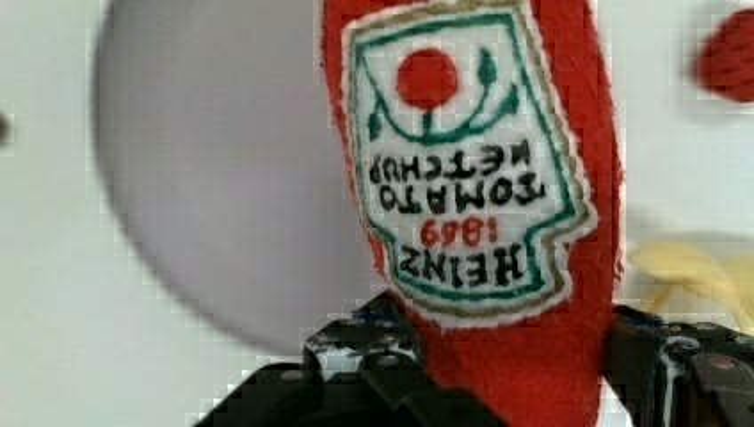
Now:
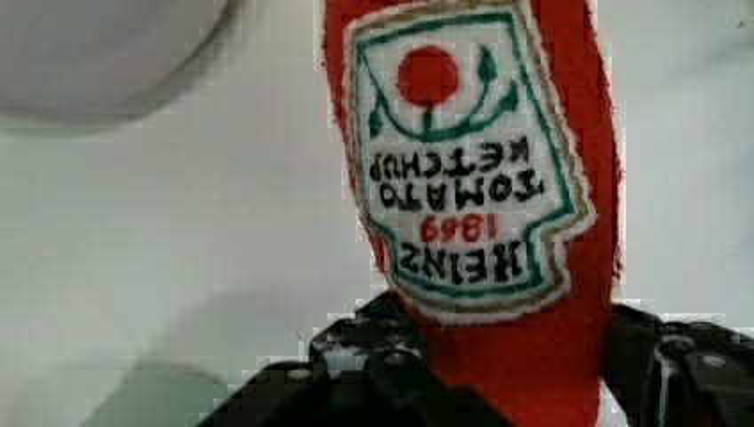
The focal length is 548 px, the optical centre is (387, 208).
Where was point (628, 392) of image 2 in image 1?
on the gripper
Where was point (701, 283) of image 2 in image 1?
out of view
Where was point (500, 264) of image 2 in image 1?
moved
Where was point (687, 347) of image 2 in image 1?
on the gripper
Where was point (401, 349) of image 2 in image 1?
on the gripper
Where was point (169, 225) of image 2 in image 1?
out of view
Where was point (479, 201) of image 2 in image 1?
moved
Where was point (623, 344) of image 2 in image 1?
on the gripper
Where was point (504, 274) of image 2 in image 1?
moved
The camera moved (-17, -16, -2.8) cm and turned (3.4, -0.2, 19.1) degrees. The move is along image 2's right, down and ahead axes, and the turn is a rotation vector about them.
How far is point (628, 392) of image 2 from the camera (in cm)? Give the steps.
In image 1: it moves with the camera, so can't triangulate
Estimated depth ≈ 13.3 cm
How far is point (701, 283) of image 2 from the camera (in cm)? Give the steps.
In image 1: out of view, so can't triangulate
Estimated depth ≈ 29.3 cm
